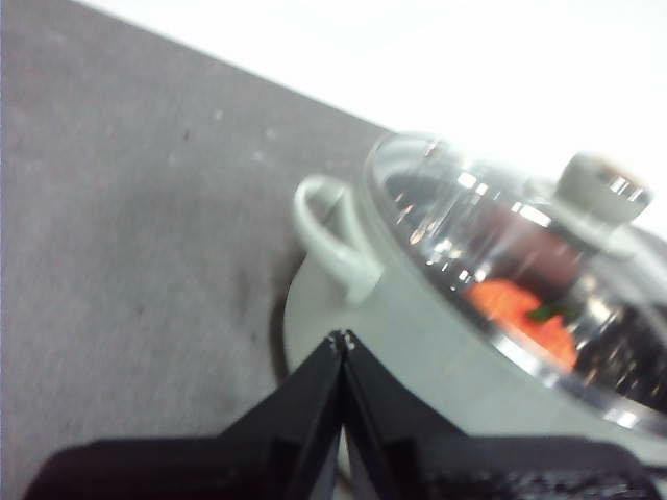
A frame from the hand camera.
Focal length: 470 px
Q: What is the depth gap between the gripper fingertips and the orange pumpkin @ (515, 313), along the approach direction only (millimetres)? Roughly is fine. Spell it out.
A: one hundred forty-eight millimetres
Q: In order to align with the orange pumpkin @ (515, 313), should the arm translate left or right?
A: right
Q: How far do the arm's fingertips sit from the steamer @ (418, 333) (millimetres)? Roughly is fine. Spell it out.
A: eighty-seven millimetres
